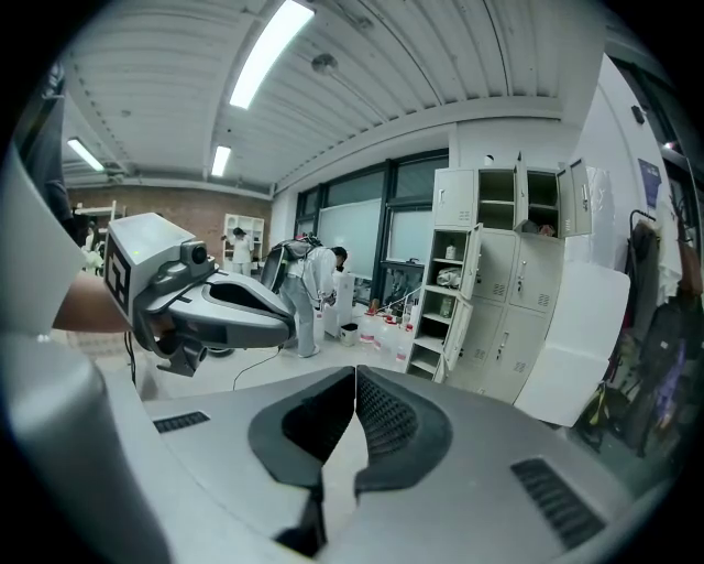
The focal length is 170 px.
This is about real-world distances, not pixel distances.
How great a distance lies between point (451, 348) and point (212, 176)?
5742 millimetres

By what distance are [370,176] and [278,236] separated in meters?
2.77

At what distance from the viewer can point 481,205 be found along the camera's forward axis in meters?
0.99

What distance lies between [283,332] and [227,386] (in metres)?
1.72

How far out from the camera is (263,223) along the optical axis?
167.33 inches

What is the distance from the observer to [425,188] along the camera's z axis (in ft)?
6.67

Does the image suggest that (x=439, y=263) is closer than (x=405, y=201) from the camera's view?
Yes

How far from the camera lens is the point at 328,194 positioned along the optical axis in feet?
11.17

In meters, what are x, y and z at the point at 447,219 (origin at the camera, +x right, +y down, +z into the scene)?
(0.696, -0.482, 1.108)

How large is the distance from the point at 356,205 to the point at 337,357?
2420 mm

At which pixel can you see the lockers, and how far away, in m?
(484, 292), 0.964 m

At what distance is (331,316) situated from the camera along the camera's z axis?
89.96 inches

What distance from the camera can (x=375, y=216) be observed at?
8.206ft

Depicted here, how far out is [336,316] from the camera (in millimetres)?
2221

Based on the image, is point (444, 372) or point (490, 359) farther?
point (444, 372)

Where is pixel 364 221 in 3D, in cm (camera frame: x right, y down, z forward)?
(17.5, -102.8, 265.2)

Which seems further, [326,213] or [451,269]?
[326,213]

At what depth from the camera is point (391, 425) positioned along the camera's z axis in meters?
0.06
